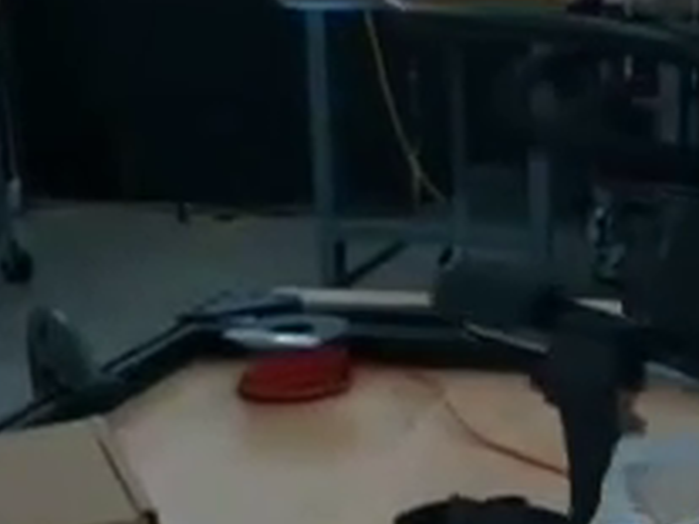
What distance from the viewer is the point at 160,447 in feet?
1.857

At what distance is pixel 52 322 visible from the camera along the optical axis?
2.081 ft

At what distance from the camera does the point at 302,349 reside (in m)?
0.630

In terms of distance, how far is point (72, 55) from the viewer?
5.164 meters

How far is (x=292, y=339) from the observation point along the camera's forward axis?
63.4cm

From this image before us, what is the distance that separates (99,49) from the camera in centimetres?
511.7

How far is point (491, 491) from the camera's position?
0.483m

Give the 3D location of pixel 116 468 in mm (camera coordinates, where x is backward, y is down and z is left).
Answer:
(-406, 74, 81)

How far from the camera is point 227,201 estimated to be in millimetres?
5080

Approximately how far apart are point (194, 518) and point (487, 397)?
0.193 m

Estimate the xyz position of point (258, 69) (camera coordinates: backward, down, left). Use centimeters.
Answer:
(-490.0, -79.5, 35.2)

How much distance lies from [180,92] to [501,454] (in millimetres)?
4635

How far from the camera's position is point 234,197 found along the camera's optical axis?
5.028m

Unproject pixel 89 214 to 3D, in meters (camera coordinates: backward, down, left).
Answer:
(-5.176, -0.188, 1.102)

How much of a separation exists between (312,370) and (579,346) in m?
0.329
